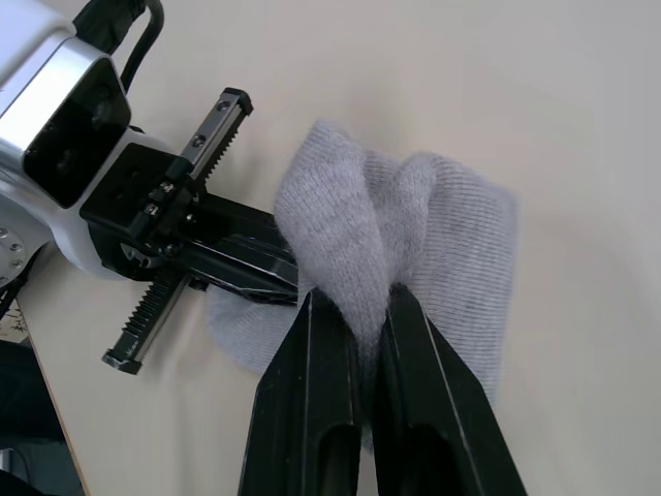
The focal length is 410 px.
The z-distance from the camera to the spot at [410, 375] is 6 centimetres.
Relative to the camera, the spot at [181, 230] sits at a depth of 16 centimetres.
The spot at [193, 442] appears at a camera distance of 17 centimetres.
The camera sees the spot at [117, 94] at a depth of 13 centimetres.
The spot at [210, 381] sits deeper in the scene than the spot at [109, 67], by 6 centimetres.
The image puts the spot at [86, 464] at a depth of 19 centimetres.
